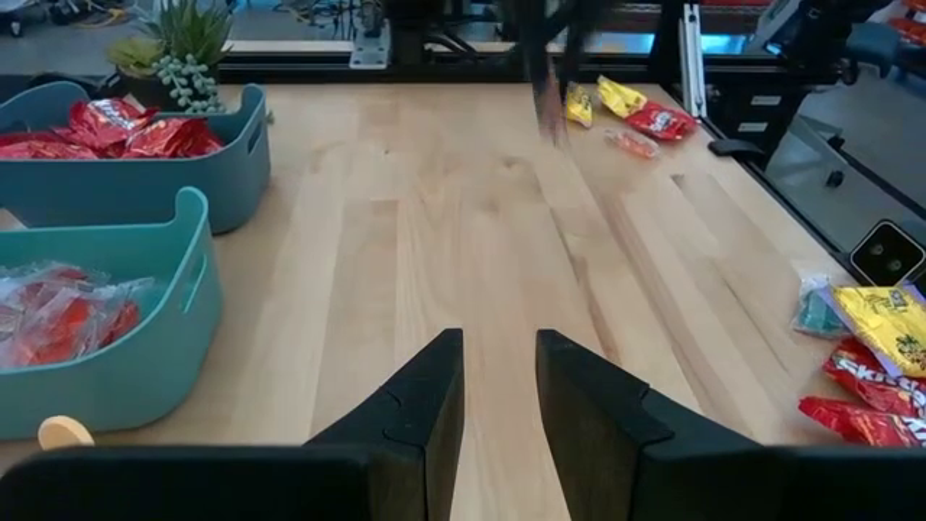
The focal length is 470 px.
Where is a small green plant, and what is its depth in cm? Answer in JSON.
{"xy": [133, 52], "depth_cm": 48.8}
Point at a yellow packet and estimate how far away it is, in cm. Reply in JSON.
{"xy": [622, 99], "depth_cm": 59.9}
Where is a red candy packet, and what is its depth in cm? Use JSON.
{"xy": [878, 429], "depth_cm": 24.4}
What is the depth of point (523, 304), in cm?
34.5
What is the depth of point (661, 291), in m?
0.361
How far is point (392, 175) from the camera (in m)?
0.470
